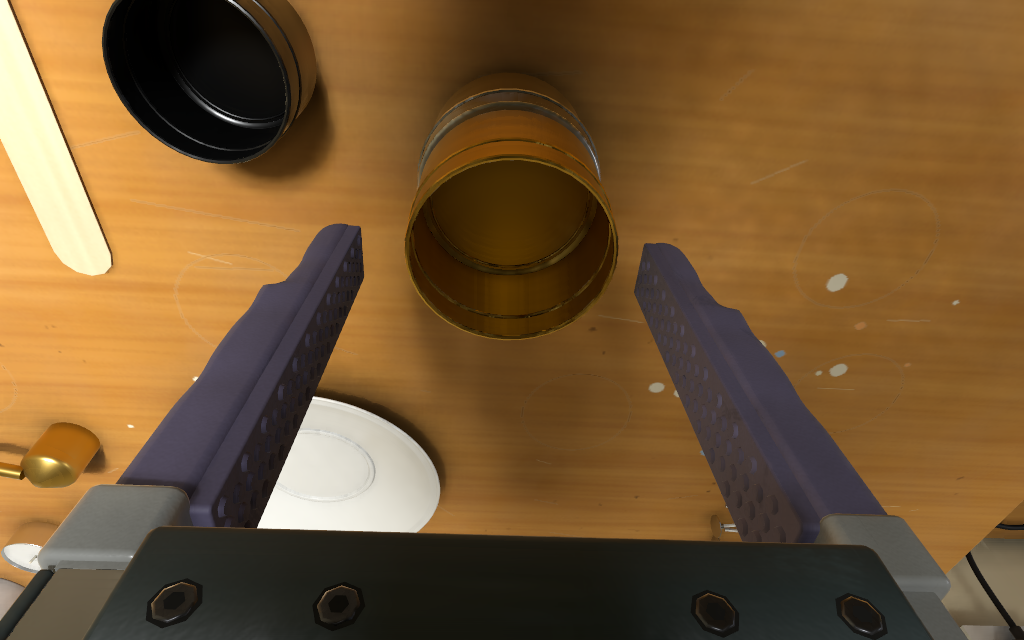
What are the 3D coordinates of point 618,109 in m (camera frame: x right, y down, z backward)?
(0.042, -0.082, -0.222)

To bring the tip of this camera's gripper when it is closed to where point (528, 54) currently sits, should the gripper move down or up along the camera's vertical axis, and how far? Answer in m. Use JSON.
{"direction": "up", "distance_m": 0.080}

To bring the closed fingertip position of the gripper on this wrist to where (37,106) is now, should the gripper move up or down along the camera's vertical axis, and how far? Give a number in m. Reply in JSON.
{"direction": "up", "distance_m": 0.063}

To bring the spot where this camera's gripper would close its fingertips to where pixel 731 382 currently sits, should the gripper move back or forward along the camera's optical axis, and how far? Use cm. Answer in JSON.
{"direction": "back", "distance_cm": 5.9}

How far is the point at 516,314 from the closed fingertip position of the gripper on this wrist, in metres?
0.033

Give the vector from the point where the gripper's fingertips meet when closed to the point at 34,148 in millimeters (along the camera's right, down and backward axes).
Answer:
(-187, -50, -58)

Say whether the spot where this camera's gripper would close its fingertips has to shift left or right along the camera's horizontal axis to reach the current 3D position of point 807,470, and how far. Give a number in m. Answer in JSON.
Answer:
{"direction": "right", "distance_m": 0.049}

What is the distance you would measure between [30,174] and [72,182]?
0.051ft

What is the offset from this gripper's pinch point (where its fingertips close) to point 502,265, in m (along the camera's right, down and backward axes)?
(-0.001, -0.003, -0.046)

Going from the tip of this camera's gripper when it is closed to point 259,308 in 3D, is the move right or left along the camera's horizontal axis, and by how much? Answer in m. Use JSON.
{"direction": "left", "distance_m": 0.050}

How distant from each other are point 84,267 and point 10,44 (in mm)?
95

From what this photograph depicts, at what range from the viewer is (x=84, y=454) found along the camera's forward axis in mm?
321

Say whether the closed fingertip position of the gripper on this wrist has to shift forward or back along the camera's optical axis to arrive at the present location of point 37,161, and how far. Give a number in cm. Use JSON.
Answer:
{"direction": "forward", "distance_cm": 6.1}

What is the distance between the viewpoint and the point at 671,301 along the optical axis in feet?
0.457

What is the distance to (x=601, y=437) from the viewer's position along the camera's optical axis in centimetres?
33.9

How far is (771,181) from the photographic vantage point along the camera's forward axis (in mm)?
241

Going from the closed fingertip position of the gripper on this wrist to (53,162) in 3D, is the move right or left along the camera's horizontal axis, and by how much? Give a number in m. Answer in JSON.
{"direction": "left", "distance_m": 0.182}

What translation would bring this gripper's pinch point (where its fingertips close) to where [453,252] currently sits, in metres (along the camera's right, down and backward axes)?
(-0.019, -0.007, -0.042)

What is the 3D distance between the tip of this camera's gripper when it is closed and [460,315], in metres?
0.029

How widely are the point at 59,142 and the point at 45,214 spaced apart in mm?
38
